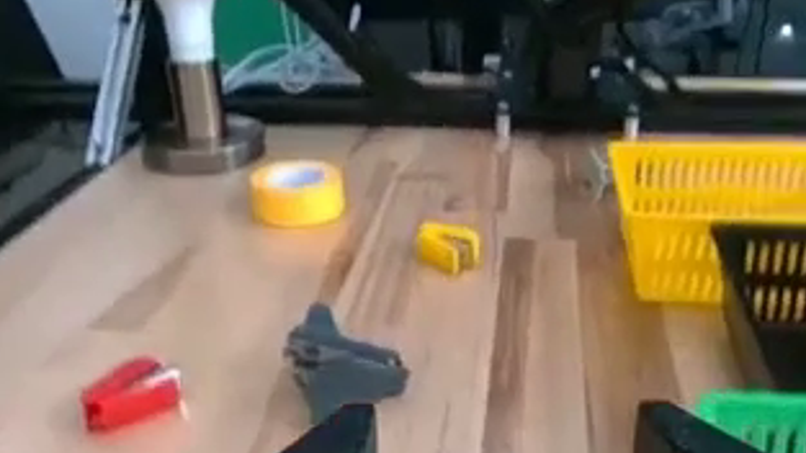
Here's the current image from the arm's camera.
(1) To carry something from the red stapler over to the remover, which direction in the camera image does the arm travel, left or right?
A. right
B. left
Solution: A
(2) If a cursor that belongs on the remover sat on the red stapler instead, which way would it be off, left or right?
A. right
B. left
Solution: B
